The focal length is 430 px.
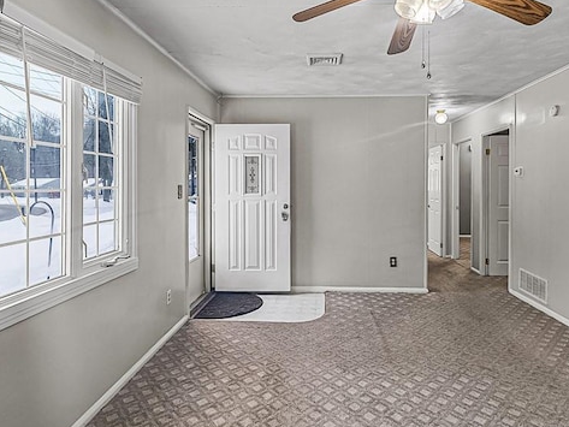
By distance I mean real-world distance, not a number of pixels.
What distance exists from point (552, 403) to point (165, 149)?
316cm

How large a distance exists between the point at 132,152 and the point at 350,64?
2.03 meters

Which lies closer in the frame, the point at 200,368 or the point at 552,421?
the point at 552,421

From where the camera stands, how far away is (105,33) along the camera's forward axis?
255cm

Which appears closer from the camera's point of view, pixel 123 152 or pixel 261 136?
pixel 123 152

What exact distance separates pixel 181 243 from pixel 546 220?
355 cm

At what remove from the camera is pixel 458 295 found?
5.00 metres

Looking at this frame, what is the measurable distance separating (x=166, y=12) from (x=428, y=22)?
163 centimetres

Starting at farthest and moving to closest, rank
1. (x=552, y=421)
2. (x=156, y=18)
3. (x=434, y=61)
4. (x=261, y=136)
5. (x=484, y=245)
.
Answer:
(x=484, y=245) > (x=261, y=136) > (x=434, y=61) > (x=156, y=18) > (x=552, y=421)

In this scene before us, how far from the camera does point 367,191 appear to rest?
5157mm

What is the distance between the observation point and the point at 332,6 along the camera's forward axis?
72.4 inches

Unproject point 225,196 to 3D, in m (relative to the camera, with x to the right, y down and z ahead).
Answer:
(-0.68, -0.19, 5.06)

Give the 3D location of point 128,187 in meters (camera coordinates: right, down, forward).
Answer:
(-1.03, -0.17, 2.88)

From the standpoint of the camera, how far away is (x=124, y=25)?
2787 mm

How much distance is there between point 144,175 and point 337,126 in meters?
2.69

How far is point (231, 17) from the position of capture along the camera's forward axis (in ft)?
9.07

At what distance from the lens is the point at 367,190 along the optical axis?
515cm

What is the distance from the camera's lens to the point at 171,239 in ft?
12.0

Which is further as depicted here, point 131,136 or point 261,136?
point 261,136

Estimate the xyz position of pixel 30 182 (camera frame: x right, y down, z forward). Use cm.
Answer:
(-114, -14, 199)

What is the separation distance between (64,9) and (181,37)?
1084mm

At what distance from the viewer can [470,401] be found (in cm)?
255

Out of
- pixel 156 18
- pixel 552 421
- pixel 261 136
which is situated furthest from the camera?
pixel 261 136
